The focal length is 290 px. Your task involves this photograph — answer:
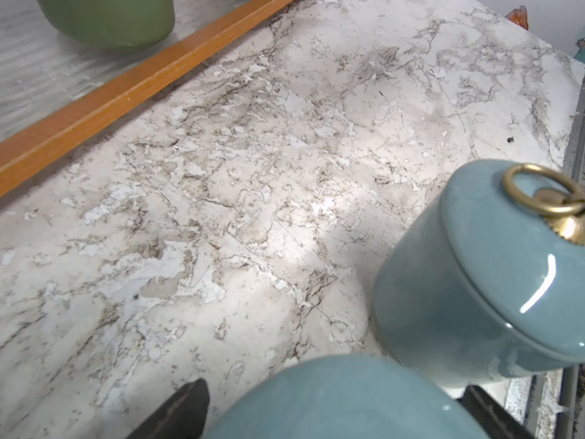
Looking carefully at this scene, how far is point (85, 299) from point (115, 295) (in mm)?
11

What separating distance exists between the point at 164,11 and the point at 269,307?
0.187 meters

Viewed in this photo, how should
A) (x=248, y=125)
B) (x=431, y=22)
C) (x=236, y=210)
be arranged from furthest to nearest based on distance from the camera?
(x=431, y=22), (x=248, y=125), (x=236, y=210)

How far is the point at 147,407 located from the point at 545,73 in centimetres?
54.9

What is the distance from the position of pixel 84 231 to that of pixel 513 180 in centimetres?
18.5

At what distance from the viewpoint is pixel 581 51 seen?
0.460m

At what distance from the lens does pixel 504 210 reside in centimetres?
8.7

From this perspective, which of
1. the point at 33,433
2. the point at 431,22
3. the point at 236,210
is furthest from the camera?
the point at 431,22

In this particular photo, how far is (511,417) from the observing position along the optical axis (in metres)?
0.069

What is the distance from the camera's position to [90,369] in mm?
124

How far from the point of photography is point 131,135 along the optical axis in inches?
7.52

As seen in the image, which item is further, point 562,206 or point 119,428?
point 119,428

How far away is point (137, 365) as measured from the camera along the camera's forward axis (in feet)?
0.416

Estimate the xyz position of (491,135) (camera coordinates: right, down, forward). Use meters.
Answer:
(0.195, -0.077, 0.267)

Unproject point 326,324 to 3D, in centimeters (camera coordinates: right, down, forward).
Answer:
(1.8, 5.0, 14.6)

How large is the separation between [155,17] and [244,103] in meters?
0.068

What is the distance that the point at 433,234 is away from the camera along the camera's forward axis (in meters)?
0.100

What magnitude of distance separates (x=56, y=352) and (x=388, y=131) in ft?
0.784

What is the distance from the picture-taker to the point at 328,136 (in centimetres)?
22.4

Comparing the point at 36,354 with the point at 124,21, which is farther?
the point at 124,21

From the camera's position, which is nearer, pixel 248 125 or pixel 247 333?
pixel 247 333

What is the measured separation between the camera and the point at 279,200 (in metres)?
0.184

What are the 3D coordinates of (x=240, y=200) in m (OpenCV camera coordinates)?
(-0.030, -0.010, 0.179)
